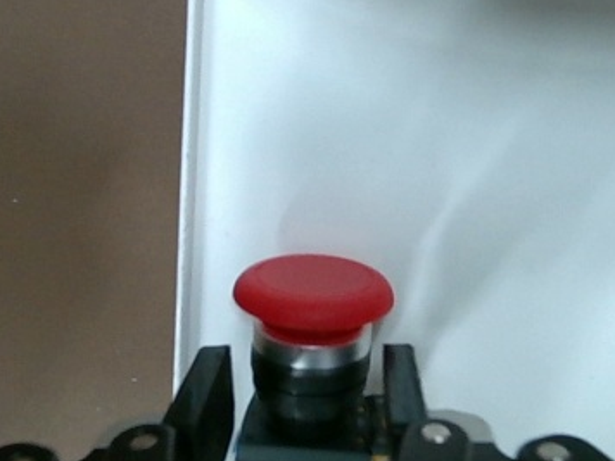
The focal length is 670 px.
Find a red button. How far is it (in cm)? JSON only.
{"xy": [311, 299], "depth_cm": 14.5}
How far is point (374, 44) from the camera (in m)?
0.17
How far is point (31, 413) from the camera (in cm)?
35.2
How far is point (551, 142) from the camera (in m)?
0.18
